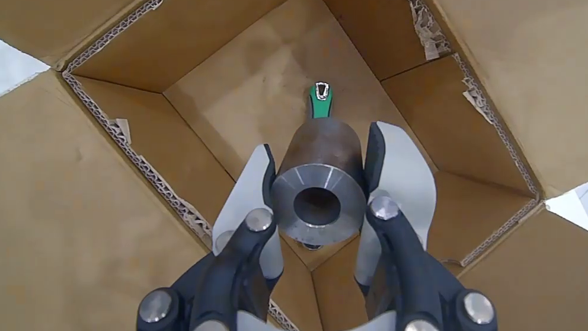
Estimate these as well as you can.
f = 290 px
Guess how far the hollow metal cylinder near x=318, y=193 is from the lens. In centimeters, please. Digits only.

11.2

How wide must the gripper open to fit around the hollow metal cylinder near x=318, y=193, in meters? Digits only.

0.034

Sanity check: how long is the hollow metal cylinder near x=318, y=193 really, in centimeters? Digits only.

5.2

